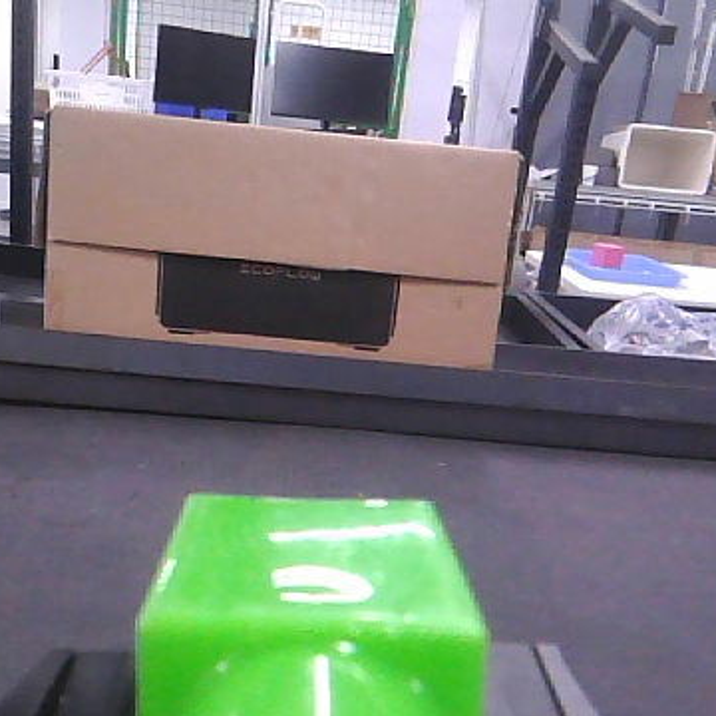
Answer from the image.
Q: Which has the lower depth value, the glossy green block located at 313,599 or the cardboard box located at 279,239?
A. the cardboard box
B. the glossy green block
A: B. the glossy green block
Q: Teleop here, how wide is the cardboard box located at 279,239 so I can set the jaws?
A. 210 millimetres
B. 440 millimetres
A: A. 210 millimetres
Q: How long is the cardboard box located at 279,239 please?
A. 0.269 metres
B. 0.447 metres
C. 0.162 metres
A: B. 0.447 metres
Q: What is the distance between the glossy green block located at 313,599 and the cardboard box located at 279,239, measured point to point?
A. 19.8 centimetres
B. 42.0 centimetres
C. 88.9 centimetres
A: C. 88.9 centimetres
